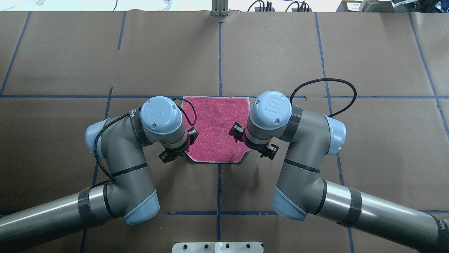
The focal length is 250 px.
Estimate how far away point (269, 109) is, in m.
0.470
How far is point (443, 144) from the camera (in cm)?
84.0
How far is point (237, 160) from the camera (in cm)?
81.4
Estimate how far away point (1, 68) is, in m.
0.929
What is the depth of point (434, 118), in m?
0.872
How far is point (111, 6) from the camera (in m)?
1.172
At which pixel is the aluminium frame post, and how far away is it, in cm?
(219, 7), 99.1 cm
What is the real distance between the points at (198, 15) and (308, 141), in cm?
78.3
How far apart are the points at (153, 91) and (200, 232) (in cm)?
51.0
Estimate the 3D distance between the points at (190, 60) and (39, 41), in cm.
61.2
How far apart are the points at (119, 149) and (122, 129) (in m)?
0.041
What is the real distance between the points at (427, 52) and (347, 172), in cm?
62.9
